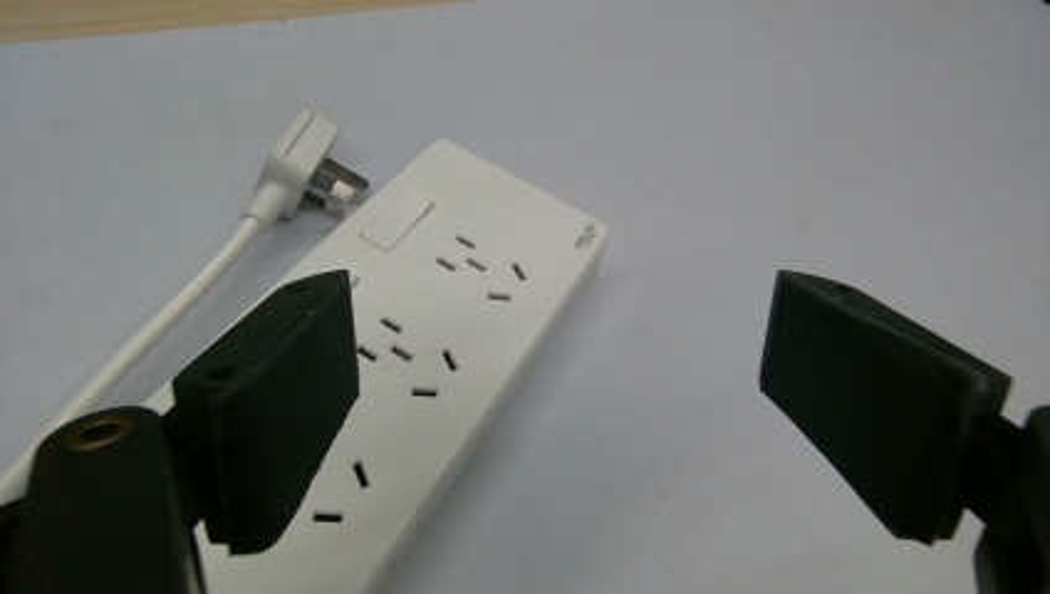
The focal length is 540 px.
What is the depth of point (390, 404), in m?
0.164
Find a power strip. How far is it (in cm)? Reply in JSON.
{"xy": [469, 253], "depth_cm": 19.9}
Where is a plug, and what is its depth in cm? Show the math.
Pixel: (300, 176)
Endpoints: (268, 158), (350, 199)
Size in the image = sqrt((350 - 268)^2 + (199 - 158)^2) = 92 px
Physical size: about 3.3 cm
Depth = focal length * physical size / size in the image = 540 * 3.3 / 92 = 19.4 cm
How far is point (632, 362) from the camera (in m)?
0.212
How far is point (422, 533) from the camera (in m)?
0.166
